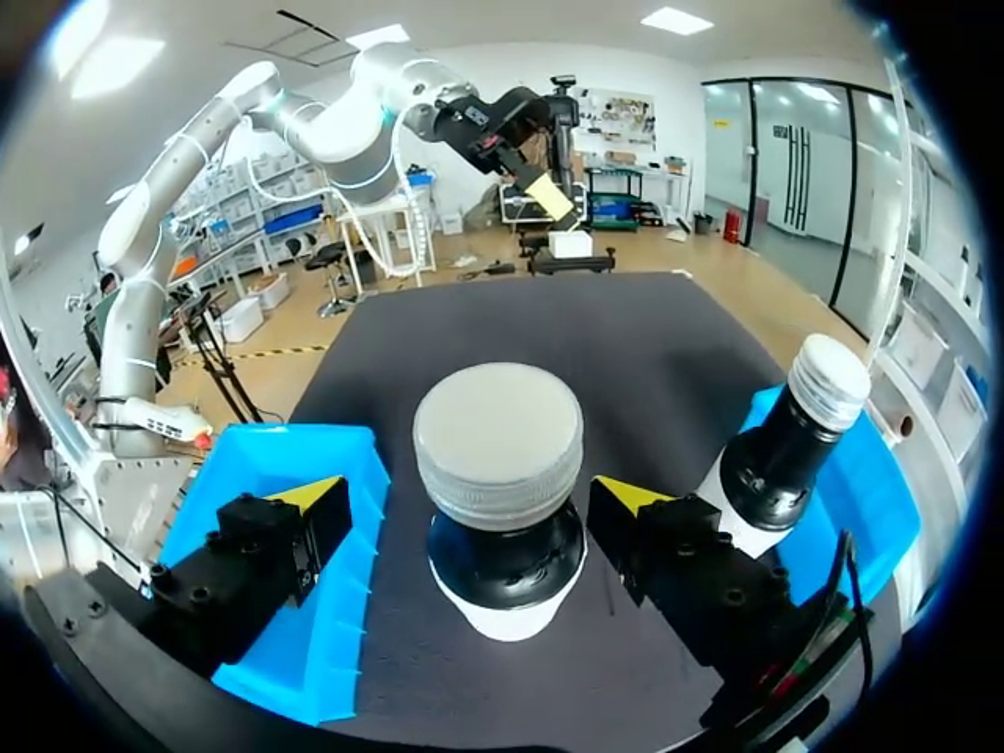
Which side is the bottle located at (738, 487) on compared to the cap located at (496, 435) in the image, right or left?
right
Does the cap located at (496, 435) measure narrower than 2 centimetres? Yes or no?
No.
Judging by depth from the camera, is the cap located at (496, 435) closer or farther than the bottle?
closer
